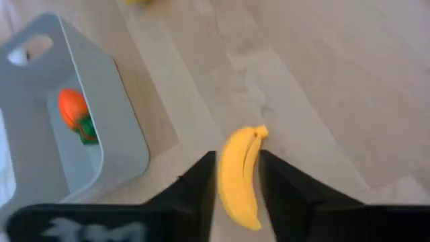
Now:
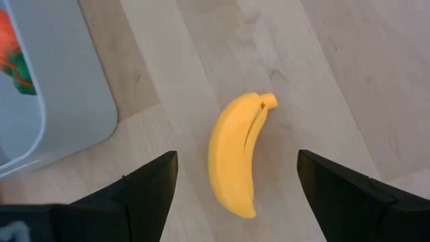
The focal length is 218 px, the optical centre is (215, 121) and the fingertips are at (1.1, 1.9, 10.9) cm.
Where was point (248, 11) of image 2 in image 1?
[239, 67]
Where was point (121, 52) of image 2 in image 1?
[150, 106]
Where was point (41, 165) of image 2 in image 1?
[96, 197]
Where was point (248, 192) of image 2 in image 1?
[251, 206]
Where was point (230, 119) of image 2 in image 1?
[230, 149]
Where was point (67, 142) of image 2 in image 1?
[115, 175]
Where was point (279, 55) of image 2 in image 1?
[265, 95]
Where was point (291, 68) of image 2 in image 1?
[277, 104]
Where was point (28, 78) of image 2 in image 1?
[91, 132]
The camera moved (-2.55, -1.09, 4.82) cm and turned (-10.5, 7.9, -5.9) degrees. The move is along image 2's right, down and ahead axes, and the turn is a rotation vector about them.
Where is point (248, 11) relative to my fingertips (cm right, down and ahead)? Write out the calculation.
Match in image 1: (239, 67)
Lens distortion: small
Corrected for the turn = (239, 67) rotated by (10.5, -7.9, 5.9) degrees = (217, 24)
Shift in x = 217 - 248 = -31 px
Pixels from centre = 217 - 215 = 2 px
Depth = (focal length * move right - pixels from centre * move ahead) / shift = (218 * (-2.55) - 2 * 4.82) / (-31) = (-555.9 - 9.64) / (-31) = -565.54 / (-31) = 18.2 cm
Right of the camera = (x - centre x) * depth / focal length = (248 - 215) * 18.2 / 218 = 2.8 cm
Down from the camera = (y - centre y) * depth / focal length = (11 - 121) * 18.2 / 218 = -9.2 cm
From the fingertips = (right, down, depth) - fingertips = (2.8, -9.2, 18.2) - (1.1, 1.9, 10.9) = (1.7, -11.1, 7.3) cm
Would closing now pinch that exact spot? no
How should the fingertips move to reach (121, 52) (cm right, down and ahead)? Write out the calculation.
Match in image 1: (150, 106)
Lens distortion: small
Corrected for the turn = (150, 106) rotated by (10.5, -7.9, 5.9) degrees = (117, 54)
Shift in x = 117 - 121 = -4 px, too small to triangulate
Estimated depth: about 20.1 cm
Right of the camera: about -8.8 cm
Down from the camera: about -6.5 cm
From the fingertips = (right, down, depth) - fingertips = (-8.8, -6.5, 20.1) - (1.1, 1.9, 10.9) = (-9.9, -8.4, 9.2) cm
Would closing now pinch that exact spot? no
